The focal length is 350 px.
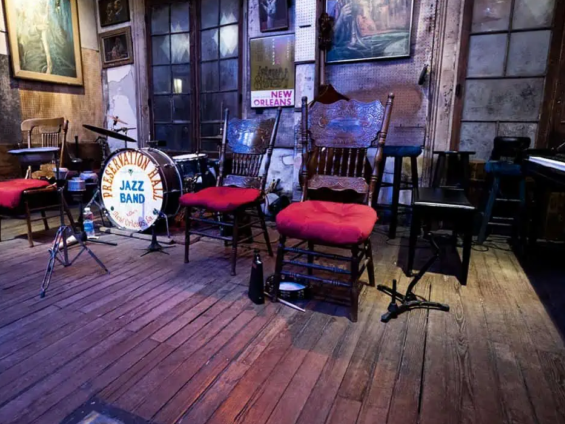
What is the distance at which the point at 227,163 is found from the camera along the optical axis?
11.0ft

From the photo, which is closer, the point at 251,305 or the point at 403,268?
the point at 251,305

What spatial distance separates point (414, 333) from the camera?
208 centimetres

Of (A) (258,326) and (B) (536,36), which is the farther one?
(B) (536,36)

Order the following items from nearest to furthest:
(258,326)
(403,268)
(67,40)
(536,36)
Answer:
1. (258,326)
2. (403,268)
3. (536,36)
4. (67,40)

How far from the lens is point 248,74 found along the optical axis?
195 inches

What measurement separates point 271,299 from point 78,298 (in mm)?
1330

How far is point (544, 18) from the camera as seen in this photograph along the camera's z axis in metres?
3.82

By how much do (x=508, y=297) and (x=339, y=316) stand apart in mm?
1255

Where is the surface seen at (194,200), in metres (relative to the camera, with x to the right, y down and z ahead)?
(-0.73, -0.10, 2.87)

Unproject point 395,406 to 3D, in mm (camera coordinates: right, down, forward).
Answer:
(465, 806, 1513)

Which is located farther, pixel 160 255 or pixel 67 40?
pixel 67 40

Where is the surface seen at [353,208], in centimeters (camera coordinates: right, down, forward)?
(48, -3, 241)

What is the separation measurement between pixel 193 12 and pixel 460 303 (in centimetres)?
519

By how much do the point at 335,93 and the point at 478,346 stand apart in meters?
2.93

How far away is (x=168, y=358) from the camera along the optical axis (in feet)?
5.82

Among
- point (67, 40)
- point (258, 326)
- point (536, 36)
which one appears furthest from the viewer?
point (67, 40)

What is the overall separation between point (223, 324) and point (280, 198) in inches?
102

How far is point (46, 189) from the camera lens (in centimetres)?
344

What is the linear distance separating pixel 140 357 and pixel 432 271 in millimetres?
2352

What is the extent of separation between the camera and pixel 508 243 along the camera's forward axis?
3.81 meters

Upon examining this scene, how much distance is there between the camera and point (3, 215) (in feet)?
11.6

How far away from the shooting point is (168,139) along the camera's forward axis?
572 cm
